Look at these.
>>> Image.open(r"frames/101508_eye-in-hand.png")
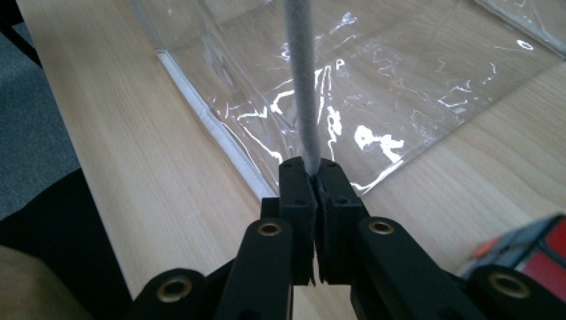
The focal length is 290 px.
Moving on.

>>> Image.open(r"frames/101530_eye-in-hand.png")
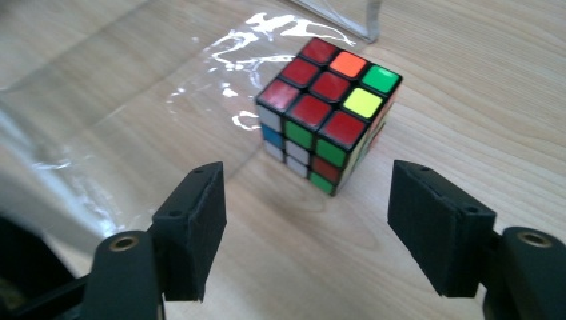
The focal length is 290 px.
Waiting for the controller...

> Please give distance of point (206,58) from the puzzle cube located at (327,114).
141 millimetres
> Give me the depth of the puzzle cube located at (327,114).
139 millimetres
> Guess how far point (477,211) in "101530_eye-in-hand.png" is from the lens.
67 millimetres
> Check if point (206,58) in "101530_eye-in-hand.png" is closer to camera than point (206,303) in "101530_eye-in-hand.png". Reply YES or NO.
NO
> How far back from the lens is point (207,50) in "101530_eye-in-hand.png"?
240 millimetres
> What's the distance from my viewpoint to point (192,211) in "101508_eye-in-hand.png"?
185 millimetres
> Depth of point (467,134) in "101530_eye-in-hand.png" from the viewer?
196 millimetres
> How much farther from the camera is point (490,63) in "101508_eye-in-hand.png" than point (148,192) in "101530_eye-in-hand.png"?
29 millimetres
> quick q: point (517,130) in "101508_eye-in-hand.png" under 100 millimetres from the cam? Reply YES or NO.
NO
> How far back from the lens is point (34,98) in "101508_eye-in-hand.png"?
1117 millimetres
